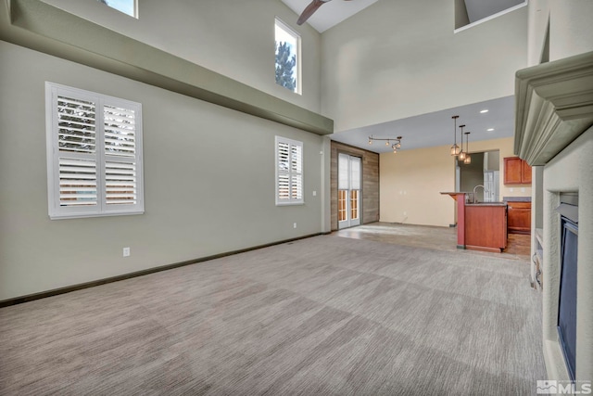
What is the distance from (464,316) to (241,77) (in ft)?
16.7

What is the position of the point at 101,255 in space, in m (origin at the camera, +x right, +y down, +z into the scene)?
(-2.61, 0.77, 3.11)

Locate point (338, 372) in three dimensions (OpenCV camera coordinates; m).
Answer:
(0.28, 1.15, 1.54)

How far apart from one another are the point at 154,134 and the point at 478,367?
452cm

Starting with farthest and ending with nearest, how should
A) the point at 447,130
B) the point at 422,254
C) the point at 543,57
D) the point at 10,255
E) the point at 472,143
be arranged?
the point at 472,143 → the point at 447,130 → the point at 422,254 → the point at 10,255 → the point at 543,57

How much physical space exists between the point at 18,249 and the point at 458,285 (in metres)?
5.19

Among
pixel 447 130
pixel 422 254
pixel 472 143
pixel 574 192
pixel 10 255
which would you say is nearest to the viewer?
pixel 574 192

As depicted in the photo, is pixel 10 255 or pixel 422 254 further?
pixel 422 254

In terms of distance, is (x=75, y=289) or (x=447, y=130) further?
(x=447, y=130)

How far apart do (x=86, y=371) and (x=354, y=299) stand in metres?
2.30

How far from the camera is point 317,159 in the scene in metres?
6.69

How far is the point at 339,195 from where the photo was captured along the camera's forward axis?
7660 millimetres

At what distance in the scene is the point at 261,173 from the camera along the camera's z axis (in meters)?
5.16

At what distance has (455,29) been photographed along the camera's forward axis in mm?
4547

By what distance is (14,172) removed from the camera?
8.46 feet

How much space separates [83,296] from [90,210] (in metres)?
1.05

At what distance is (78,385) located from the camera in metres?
1.46

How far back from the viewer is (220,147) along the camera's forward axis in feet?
14.5

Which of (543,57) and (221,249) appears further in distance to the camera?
(221,249)

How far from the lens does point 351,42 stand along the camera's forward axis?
6047mm

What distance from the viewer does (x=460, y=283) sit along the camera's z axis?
3012 mm

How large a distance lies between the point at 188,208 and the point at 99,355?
250cm

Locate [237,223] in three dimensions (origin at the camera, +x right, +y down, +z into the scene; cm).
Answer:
(-119, 51, 471)
